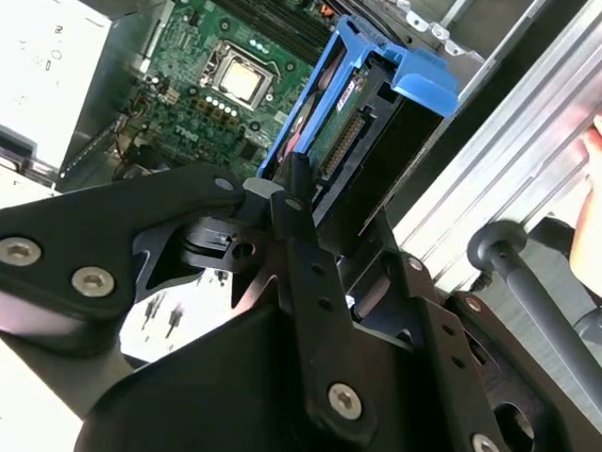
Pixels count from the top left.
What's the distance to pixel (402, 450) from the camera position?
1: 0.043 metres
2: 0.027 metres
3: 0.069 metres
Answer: 3
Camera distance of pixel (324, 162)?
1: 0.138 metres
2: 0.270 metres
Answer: 1
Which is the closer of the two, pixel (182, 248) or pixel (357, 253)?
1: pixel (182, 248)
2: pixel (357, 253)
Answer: 1
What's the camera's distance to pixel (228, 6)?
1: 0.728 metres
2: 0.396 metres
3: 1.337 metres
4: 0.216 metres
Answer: 2
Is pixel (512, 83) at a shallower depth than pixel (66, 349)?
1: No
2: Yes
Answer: 1
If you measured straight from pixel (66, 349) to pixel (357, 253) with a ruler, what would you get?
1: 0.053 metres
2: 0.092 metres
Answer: 2
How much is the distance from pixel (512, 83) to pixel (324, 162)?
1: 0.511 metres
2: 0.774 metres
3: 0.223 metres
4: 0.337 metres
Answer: 3
